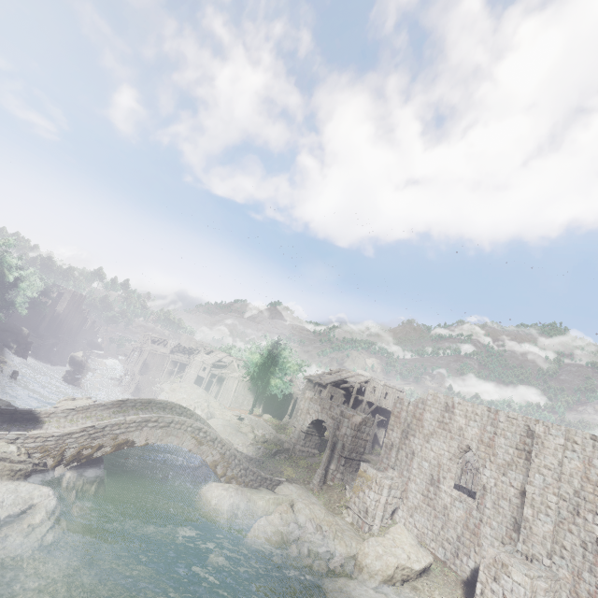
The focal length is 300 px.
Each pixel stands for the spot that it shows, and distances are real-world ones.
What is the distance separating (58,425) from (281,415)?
43555 mm

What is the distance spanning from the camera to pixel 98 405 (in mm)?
19906

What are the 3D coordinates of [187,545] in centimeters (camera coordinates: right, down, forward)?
(-586, 1291, 1568)

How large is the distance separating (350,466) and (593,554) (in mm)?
16009

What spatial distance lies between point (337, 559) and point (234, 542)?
5893 mm

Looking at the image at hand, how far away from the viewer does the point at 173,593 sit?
12.6m

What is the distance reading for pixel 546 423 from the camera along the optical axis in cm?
1714

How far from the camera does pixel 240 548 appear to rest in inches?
654

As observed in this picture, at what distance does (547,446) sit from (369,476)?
10.9m

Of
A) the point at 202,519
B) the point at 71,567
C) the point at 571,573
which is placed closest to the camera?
the point at 71,567

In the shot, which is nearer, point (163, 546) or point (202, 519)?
point (163, 546)

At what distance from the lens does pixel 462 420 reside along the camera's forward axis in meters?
20.6

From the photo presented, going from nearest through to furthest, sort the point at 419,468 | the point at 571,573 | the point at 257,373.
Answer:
the point at 571,573 → the point at 419,468 → the point at 257,373

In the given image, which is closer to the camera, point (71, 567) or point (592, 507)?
point (71, 567)

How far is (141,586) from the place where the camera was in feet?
40.6

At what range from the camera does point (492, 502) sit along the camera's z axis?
1752 cm

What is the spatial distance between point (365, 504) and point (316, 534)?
13.6ft

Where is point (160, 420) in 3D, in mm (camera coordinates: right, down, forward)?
(-8672, 7621, 18688)

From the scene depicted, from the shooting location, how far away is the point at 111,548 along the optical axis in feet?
44.7

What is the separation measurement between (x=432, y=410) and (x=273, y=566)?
567 inches

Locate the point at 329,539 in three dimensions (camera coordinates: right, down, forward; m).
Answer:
(1.89, 14.97, 18.61)

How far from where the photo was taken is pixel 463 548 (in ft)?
57.8

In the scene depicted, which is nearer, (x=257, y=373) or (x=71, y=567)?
(x=71, y=567)
